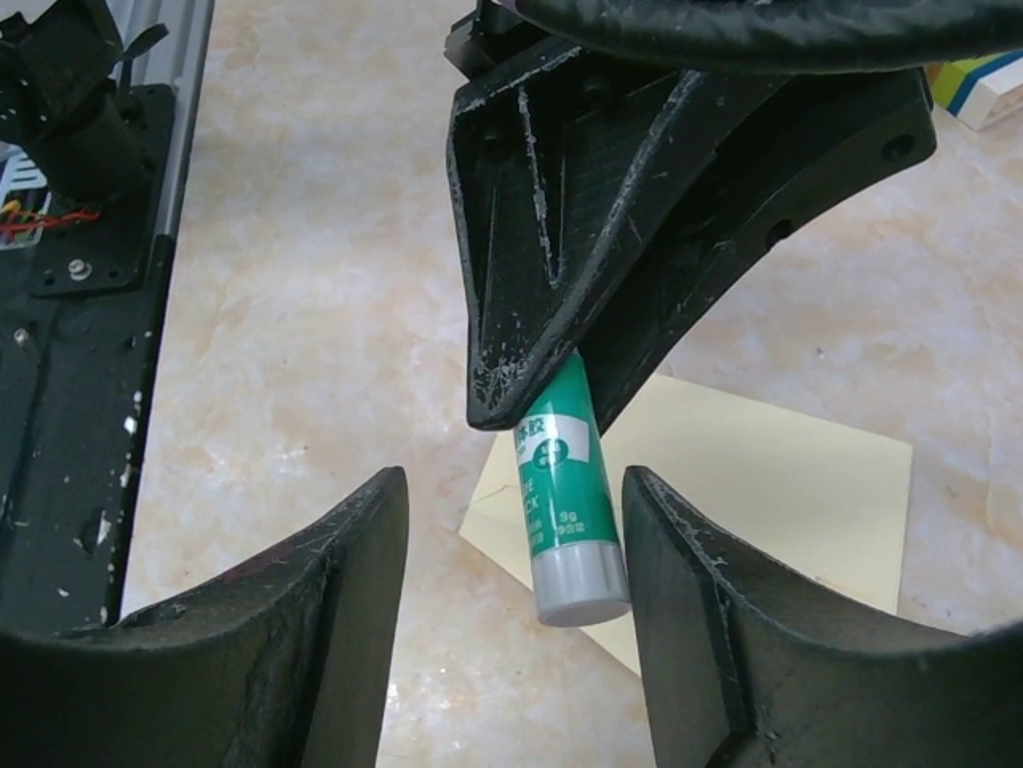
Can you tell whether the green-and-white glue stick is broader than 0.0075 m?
yes

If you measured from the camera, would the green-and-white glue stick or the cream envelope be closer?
the green-and-white glue stick

